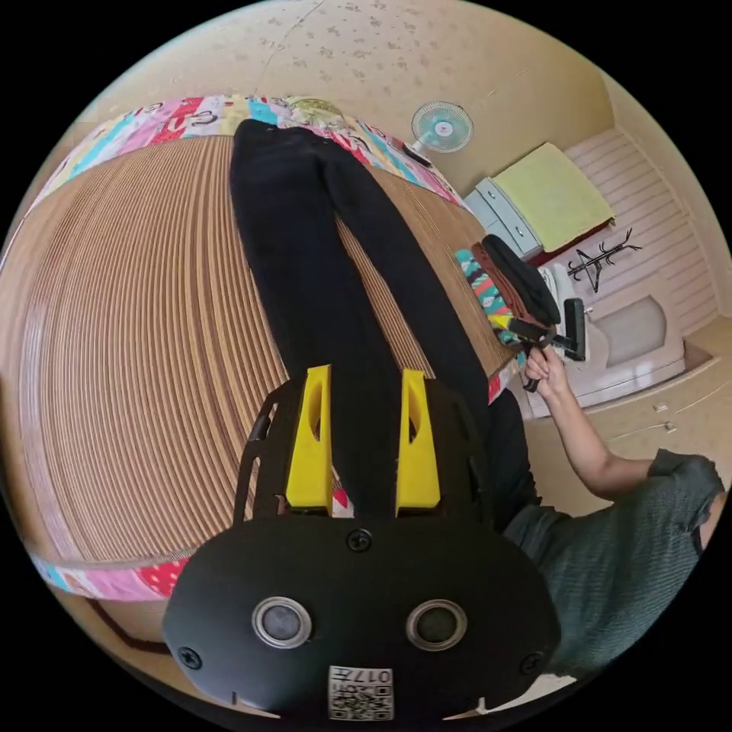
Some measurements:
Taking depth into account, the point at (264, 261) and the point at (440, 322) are 0.322m apart.
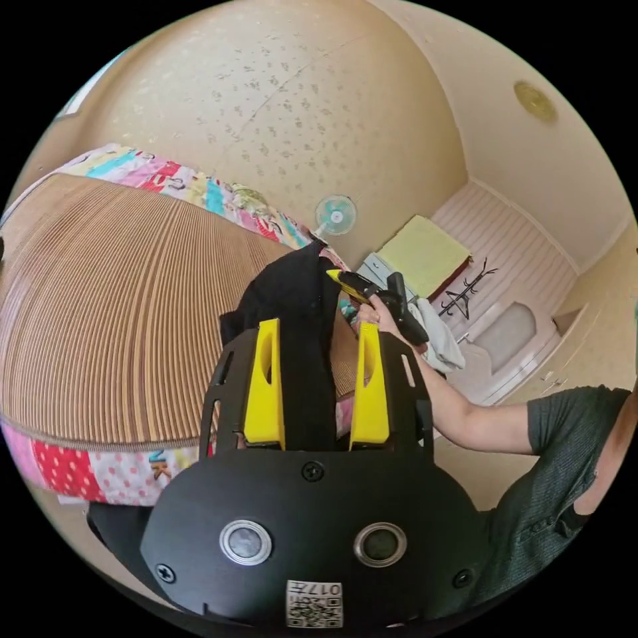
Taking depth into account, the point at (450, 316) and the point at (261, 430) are 2.416m apart.
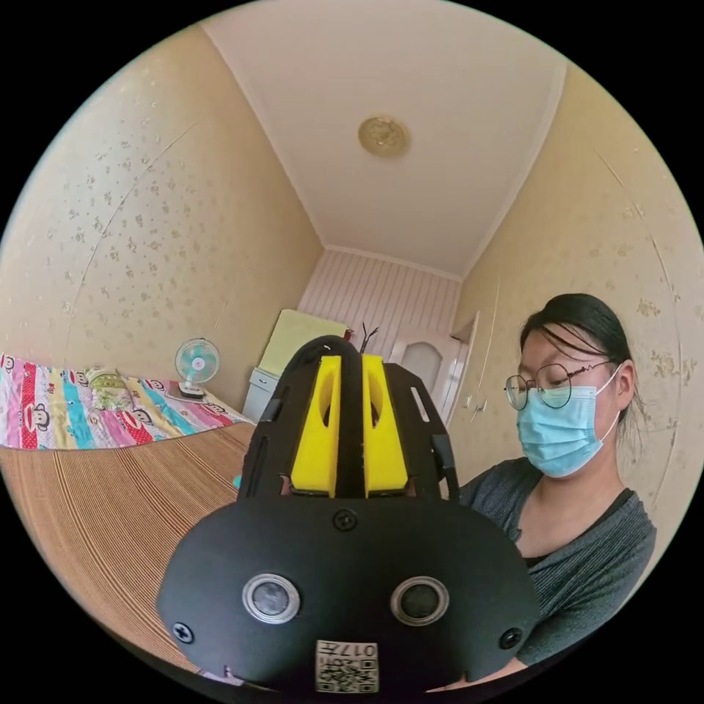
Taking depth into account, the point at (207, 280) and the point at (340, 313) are 1.725m apart.
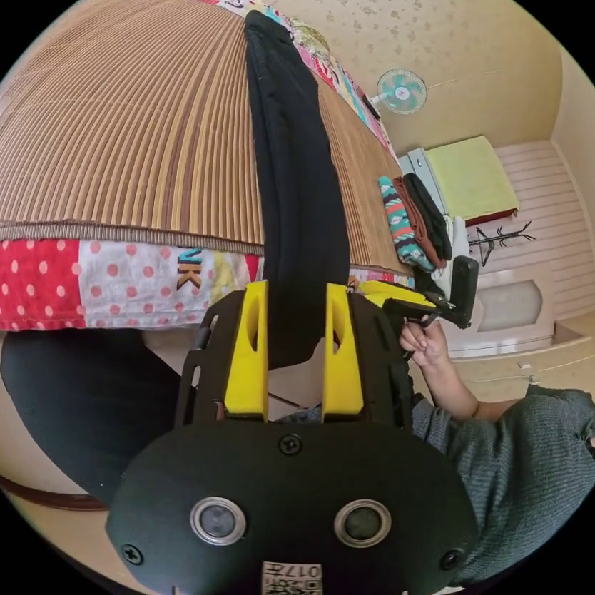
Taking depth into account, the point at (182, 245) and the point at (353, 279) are 0.314m apart.
